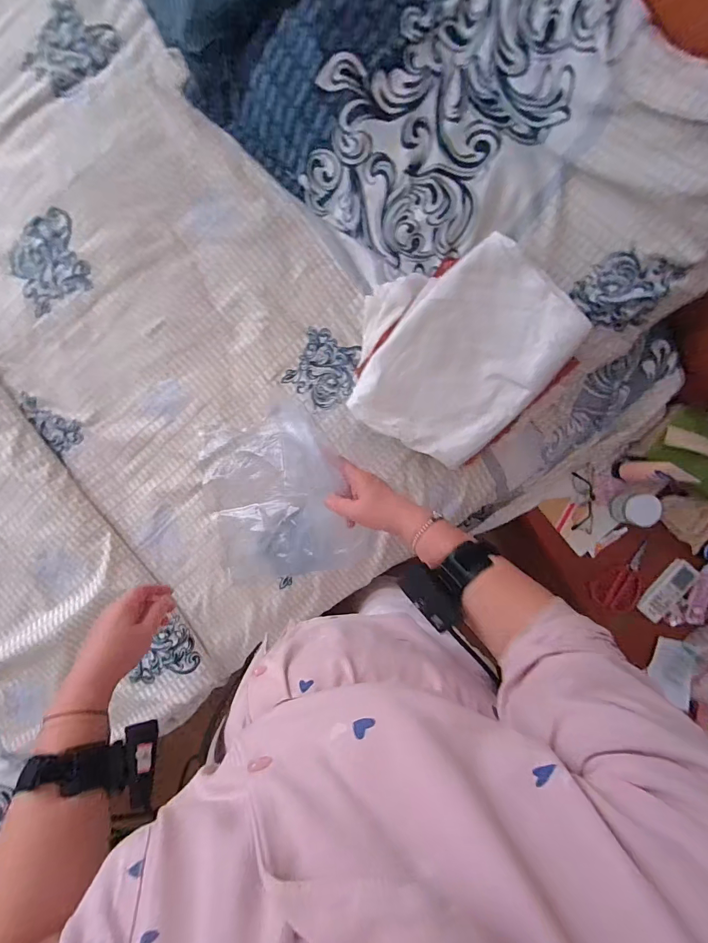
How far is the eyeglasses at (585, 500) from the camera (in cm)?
74.8
